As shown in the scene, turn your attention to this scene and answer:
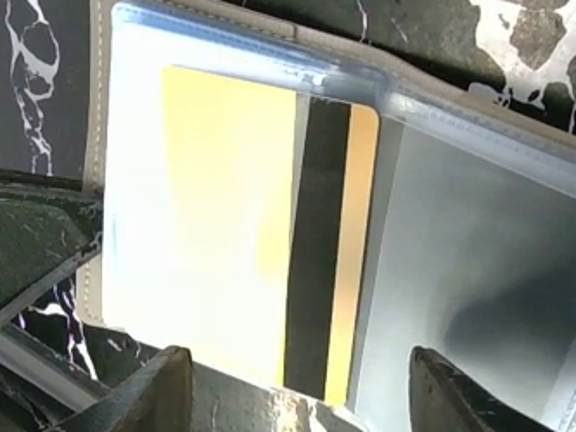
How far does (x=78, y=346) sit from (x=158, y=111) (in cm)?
15.0

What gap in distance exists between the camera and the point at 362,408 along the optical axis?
174 millimetres

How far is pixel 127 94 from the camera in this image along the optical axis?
0.169m

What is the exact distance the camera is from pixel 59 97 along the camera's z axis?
0.225m

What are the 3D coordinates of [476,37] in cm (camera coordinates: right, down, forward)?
(3.7, -3.5, 13.6)

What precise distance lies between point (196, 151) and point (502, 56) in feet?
0.241

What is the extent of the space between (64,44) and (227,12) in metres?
0.073

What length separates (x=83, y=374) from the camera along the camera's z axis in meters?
0.289

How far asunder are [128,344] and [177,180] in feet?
0.352

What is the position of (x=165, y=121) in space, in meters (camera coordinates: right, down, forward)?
(-0.030, -0.022, 0.167)

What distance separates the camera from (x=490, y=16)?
13.3 centimetres

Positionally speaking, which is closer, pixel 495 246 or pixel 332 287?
pixel 495 246

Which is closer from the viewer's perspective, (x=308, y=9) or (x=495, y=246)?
(x=495, y=246)

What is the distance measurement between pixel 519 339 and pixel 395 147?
47 millimetres

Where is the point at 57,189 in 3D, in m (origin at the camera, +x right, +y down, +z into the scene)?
(-0.064, -0.007, 0.192)

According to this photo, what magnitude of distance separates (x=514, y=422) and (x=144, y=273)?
4.80 inches

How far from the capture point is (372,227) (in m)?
0.151

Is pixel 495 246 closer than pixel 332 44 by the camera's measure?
Yes

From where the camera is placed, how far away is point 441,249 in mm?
141

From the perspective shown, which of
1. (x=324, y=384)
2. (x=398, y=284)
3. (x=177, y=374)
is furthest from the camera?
(x=324, y=384)

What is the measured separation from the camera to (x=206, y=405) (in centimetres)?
24.0

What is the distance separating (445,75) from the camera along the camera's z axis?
142mm

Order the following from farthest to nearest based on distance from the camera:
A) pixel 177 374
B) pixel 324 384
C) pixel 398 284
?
1. pixel 324 384
2. pixel 398 284
3. pixel 177 374
